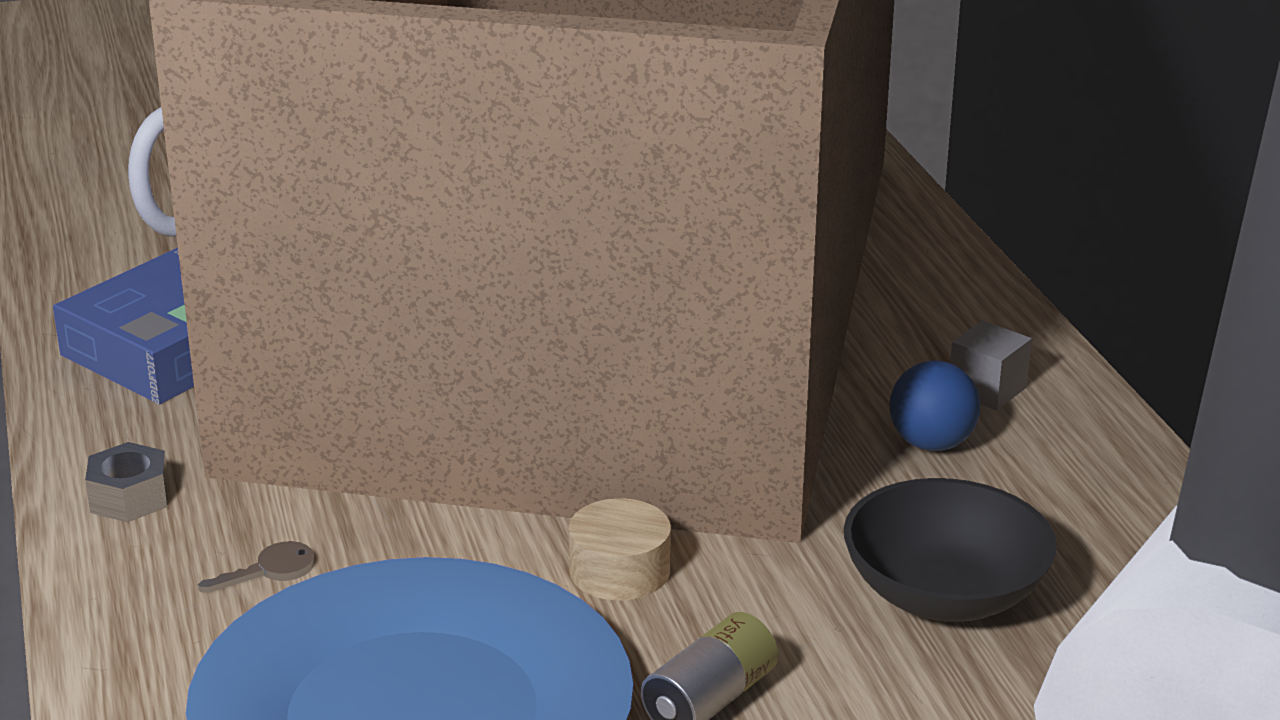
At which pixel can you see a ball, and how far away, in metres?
(934, 405), 0.940 metres

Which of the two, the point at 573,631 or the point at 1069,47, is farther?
the point at 1069,47

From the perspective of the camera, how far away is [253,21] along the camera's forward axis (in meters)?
0.830

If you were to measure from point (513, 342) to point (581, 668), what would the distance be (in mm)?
143

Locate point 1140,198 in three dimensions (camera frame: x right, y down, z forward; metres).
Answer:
(0.327, -0.106, 1.423)

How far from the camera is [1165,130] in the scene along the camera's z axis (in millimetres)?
1379

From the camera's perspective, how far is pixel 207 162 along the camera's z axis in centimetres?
86.5

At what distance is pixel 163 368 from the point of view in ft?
3.248

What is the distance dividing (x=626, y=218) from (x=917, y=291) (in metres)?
0.290

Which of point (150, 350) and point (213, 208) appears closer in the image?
point (213, 208)

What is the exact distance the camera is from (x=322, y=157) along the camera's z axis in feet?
2.803

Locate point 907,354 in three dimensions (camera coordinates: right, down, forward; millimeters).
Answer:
(128, -3, 1038)

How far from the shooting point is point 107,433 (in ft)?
3.200

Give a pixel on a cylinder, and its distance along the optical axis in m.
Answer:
[619, 549], 0.862 m

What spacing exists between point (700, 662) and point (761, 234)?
166 millimetres

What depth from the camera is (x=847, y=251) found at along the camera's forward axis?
3.312ft

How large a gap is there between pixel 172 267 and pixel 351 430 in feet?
0.611

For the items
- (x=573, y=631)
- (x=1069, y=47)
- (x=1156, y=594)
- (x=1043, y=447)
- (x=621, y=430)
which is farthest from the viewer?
(x=1069, y=47)

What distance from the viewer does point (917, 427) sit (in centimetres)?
94.5
